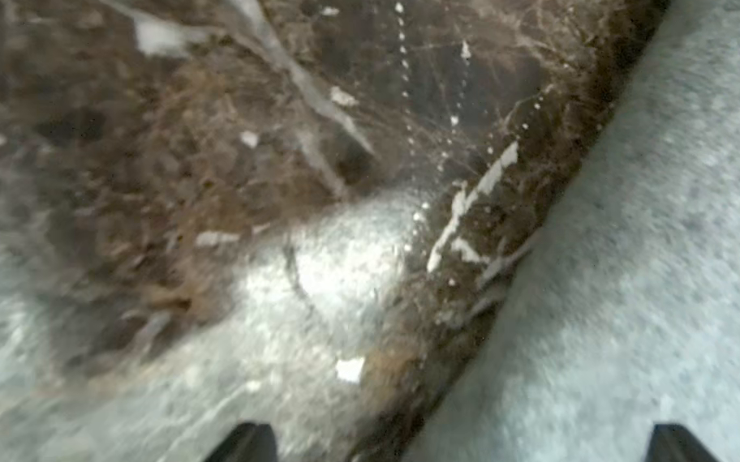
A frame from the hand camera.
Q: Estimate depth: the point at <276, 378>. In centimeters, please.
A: Its depth is about 13 centimeters.
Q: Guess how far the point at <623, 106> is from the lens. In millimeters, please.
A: Its depth is about 129 millimeters.
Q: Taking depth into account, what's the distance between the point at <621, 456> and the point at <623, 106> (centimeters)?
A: The distance is about 8 centimeters.
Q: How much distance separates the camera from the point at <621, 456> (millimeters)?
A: Roughly 124 millimeters.
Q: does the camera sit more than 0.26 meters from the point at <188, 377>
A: no
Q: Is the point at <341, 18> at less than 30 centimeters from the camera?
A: yes
